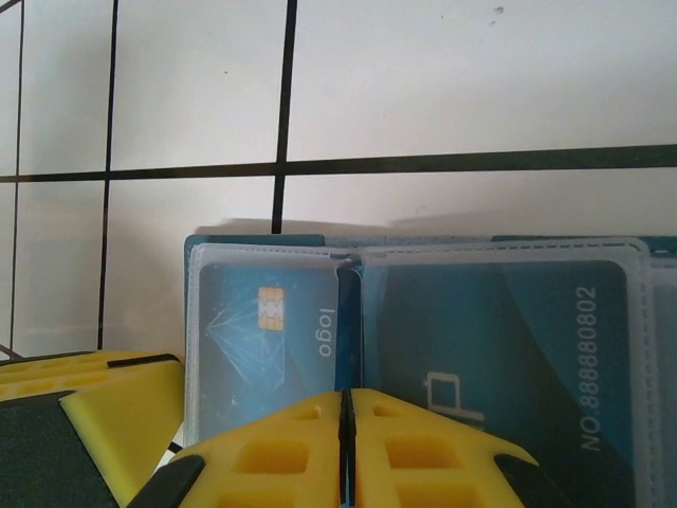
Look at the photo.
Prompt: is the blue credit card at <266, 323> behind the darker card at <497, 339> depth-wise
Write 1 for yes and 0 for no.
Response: 1

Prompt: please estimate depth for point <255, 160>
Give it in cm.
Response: Around 12.8 cm.

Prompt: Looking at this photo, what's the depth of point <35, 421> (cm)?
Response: Around 10.1 cm.

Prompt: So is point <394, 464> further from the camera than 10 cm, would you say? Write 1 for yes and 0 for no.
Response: 0

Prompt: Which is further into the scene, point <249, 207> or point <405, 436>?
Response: Point <249, 207>.

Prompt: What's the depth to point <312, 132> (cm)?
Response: Around 11.5 cm.

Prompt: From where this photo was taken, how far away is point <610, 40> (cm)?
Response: Around 7.6 cm.

